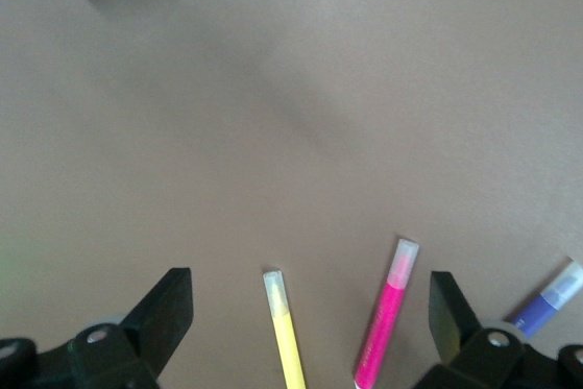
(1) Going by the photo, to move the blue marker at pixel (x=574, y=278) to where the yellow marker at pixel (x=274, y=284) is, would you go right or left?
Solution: Left
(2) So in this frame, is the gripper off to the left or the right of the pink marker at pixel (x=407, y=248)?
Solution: Left
